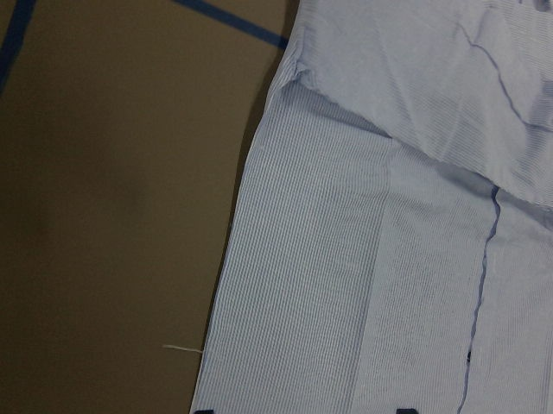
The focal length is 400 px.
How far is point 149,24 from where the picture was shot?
0.274 m

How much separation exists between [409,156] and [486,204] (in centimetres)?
10.6

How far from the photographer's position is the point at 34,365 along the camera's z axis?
0.793ft

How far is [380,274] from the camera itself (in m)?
0.340

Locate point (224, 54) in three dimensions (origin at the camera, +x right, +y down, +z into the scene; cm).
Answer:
(-3.9, -11.4, 29.5)

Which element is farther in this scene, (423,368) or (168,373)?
(423,368)

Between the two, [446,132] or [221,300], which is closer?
[221,300]

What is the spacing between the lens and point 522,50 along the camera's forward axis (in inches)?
17.01

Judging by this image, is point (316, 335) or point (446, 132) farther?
point (446, 132)

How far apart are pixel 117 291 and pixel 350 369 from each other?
19.2 centimetres

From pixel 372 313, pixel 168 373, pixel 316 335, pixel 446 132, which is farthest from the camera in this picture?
pixel 446 132

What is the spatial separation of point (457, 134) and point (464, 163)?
0.087 ft

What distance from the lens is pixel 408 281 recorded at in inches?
13.93

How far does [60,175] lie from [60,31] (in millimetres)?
91

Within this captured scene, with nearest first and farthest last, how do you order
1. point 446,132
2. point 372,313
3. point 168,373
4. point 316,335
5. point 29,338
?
point 29,338 → point 168,373 → point 316,335 → point 372,313 → point 446,132

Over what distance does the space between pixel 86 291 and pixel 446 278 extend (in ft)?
0.989

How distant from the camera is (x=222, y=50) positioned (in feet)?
0.966

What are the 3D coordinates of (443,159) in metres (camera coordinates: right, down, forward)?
(0.149, -0.045, 0.360)

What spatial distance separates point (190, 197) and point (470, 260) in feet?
0.898

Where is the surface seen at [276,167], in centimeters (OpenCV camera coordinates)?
(-0.1, -3.2, 30.4)

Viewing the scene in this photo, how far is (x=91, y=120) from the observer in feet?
0.842

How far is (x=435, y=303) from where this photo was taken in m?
0.367

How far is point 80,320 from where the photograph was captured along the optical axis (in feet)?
0.829
